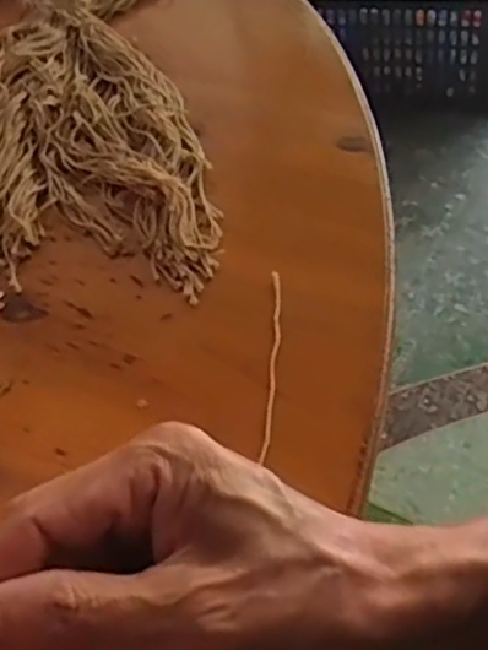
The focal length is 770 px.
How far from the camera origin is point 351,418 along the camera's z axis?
40.3cm

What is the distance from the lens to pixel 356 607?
0.232m

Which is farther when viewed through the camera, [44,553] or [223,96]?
[223,96]

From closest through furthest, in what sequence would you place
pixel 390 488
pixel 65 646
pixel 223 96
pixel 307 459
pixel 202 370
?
pixel 65 646
pixel 307 459
pixel 202 370
pixel 223 96
pixel 390 488

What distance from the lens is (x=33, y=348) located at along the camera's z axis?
465 millimetres

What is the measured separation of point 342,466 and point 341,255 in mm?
140

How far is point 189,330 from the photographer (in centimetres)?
45.6

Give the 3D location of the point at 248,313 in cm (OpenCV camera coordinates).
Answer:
(0.3, -0.7, 45.4)

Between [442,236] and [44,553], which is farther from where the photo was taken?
[442,236]

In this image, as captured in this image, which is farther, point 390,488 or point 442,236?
point 442,236

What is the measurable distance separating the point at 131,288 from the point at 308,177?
145 millimetres

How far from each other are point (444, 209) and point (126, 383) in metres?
1.179

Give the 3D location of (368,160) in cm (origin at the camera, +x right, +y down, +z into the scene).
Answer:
(8.6, -11.4, 51.6)

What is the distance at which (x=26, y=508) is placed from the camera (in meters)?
0.231

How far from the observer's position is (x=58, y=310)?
47.9 centimetres

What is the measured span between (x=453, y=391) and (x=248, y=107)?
81.0cm

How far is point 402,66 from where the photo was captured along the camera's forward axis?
5.145 feet

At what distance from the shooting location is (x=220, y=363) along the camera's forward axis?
0.440m

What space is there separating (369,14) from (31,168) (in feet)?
3.759

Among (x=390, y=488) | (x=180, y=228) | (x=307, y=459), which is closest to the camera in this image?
(x=307, y=459)

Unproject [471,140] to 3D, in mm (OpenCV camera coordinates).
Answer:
(488, -395, 1586)

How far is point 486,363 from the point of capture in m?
1.273

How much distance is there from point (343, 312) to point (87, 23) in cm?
35.7
